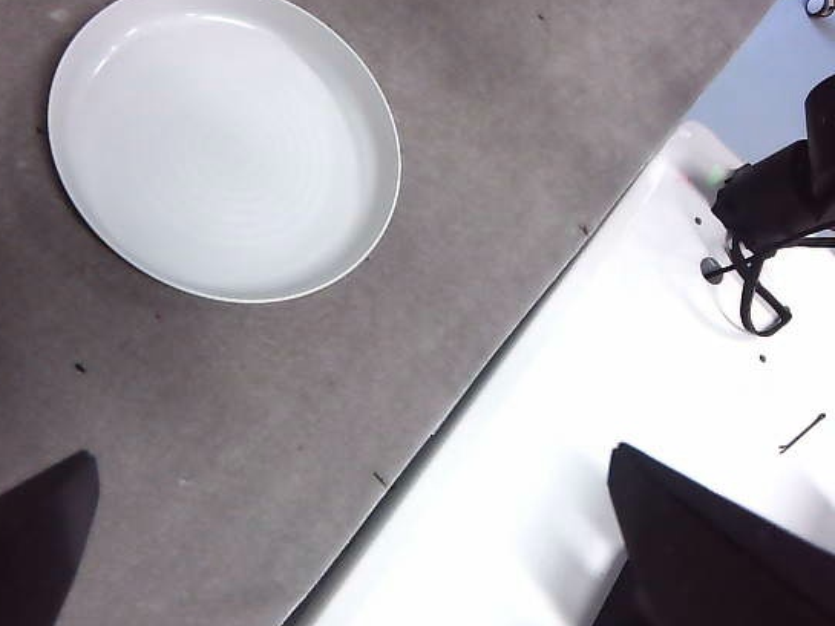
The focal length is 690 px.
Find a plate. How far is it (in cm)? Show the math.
Location: (224, 136)
Opposite edges: (97, 14), (351, 268)
Apparent size = √((351 - 97)² + (268 - 14)²) = 359 px
Real size ≈ 18.6 cm
Distance from the camera = focal length × real size / apparent size = 690 × 18.6 / 359 = 35.7 cm
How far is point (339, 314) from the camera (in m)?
0.382
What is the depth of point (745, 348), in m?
0.482
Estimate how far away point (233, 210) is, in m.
0.372
